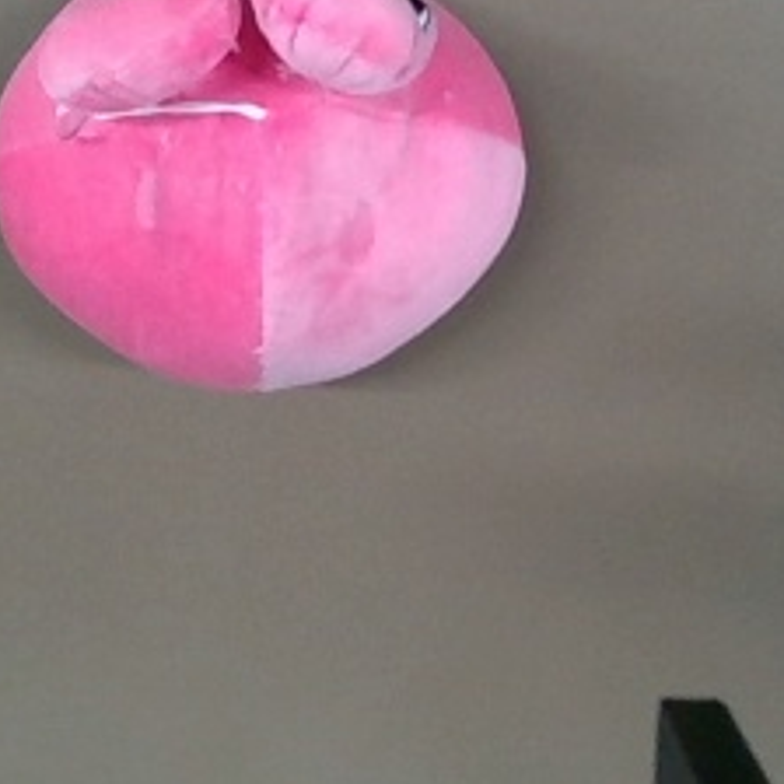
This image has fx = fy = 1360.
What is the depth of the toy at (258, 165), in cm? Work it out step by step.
True span ~ 15.7 cm
Edges: (58, 15), (450, 309)
Span in pixels = sqrt((450 - 58)**2 + (309 - 15)**2) = 490 px
Depth = focal length * true span / span in pixels = 1360 * 15.7 / 490 = 43.6 cm
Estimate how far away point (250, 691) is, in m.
0.602
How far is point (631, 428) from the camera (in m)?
0.573
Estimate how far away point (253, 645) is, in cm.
59.7
